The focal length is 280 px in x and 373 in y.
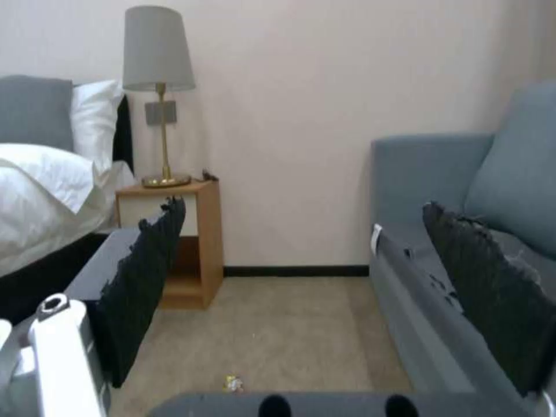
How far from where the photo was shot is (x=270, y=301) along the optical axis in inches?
54.08

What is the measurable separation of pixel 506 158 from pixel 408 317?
2.149 feet

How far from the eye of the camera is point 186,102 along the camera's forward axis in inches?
60.39

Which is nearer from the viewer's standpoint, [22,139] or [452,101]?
[22,139]

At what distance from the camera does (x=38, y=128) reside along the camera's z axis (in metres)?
1.150

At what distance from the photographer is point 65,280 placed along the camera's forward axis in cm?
103.5

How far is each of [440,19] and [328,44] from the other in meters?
0.537

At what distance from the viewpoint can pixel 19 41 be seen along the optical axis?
1.559 m

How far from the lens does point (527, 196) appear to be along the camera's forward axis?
2.975ft

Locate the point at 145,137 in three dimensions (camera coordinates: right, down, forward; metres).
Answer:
(-0.744, -0.304, 1.574)

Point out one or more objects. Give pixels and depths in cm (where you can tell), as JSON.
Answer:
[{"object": "wooden nightstand", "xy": [197, 243]}, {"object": "brass lamp", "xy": [159, 87], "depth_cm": 127.3}]

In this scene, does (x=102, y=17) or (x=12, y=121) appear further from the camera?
(x=102, y=17)

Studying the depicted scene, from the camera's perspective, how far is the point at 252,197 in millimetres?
1567

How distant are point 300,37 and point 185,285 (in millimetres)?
1096

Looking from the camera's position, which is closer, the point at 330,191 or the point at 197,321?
the point at 197,321

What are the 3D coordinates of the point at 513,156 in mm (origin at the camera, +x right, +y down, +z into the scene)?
(863, -147, 1026)

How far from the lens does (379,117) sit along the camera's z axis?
56.94 inches

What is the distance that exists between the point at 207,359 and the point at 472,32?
162.4 centimetres
